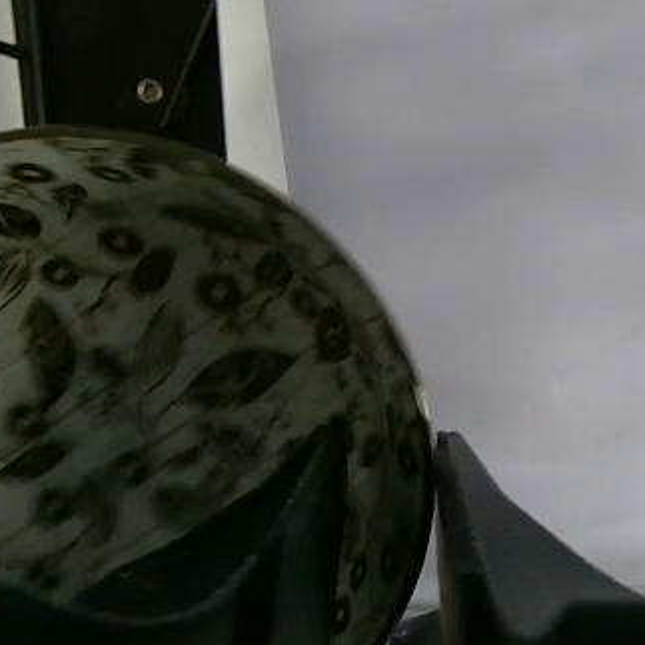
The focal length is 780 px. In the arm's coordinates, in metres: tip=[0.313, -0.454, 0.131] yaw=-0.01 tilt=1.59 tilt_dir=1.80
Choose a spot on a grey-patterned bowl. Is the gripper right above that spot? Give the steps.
Grey-patterned bowl: pixel (128, 322)
Where the gripper would land: (387, 445)
Gap right in the picture ~ -0.014 m
Gap up in the picture ~ 0.026 m
Picture right, in the arm's axes = (cos(yaw), sin(yaw)) = (cos(-0.01), sin(-0.01)) = (1.000, -0.010)
Picture up, in the arm's axes = (-sin(yaw), cos(yaw)) = (0.010, 1.000)
Move = gap right * picture right + gap up * picture up = -0.014 * (1.000, -0.010) + 0.026 * (0.010, 1.000) = (-0.014, 0.026) m
Goal = tip + move = (0.313, -0.454) + (-0.014, 0.026) = (0.299, -0.428) m
Distance to move = sqrt((-0.014)**2 + 0.026**2) = 0.030 m
Lined up (within 0.02 m)? 0.030 >= 0.02, so no
